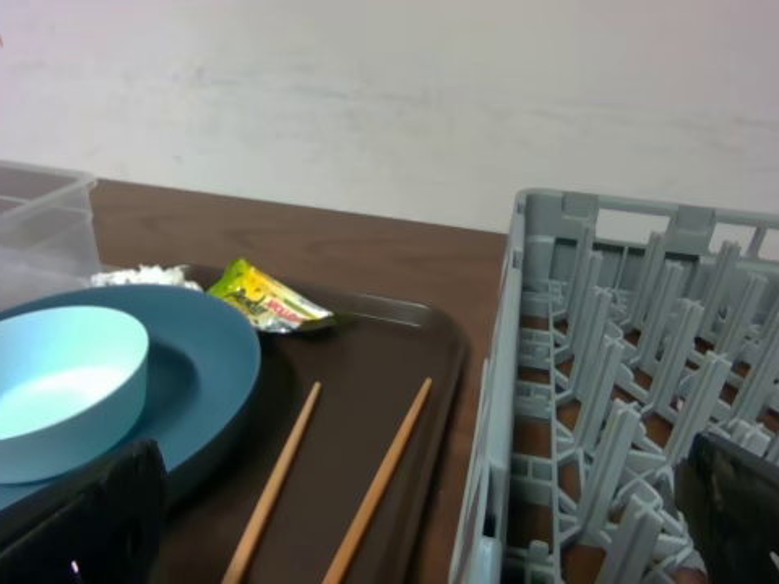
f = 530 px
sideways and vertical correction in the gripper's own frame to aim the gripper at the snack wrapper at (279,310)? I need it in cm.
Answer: 11 centimeters left; 12 centimeters down
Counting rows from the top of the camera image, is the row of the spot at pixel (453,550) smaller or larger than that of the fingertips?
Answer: larger
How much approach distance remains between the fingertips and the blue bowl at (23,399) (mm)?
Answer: 194 millimeters
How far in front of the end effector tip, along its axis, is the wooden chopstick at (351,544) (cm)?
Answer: 11 centimeters
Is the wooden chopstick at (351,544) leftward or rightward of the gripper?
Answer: left
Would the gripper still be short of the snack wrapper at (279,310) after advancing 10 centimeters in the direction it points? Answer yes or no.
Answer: yes
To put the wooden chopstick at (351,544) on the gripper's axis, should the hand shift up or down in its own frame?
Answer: down
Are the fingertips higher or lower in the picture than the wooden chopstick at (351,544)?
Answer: higher
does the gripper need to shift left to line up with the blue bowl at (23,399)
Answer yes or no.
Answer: yes
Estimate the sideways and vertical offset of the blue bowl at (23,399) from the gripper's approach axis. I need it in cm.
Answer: 25 centimeters left; 13 centimeters down
